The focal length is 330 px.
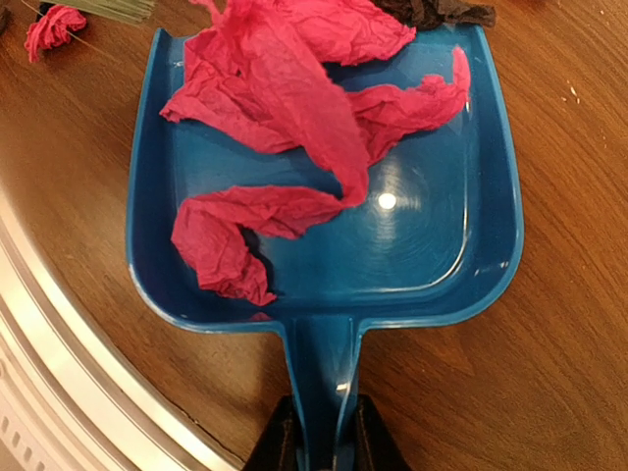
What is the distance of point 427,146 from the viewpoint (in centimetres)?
10.4

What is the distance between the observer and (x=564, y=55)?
10.5cm

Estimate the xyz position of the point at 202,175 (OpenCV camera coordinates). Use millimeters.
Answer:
(-39, -20, 107)

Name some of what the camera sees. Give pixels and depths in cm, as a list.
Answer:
- pan (431, 226): 10.3 cm

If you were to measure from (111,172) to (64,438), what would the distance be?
13.1cm

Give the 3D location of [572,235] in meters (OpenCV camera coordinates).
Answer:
(0.097, 0.001, 0.102)

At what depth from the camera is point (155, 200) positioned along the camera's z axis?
99 mm

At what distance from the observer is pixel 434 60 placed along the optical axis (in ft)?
0.340

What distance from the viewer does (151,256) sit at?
93mm

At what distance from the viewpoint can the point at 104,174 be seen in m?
0.112

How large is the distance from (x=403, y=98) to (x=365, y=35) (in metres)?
0.026

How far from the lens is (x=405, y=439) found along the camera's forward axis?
102 mm

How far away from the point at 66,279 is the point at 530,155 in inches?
7.52

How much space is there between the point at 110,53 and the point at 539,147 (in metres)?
0.186

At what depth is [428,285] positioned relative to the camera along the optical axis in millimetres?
102
